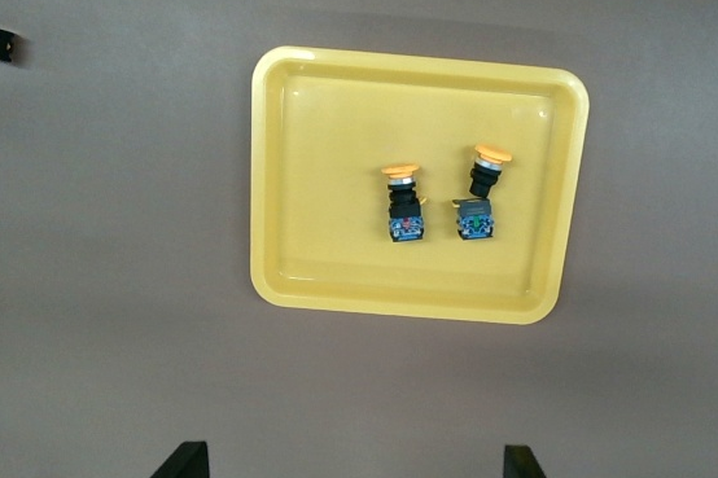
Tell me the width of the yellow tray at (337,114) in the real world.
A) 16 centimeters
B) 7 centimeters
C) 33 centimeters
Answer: C) 33 centimeters
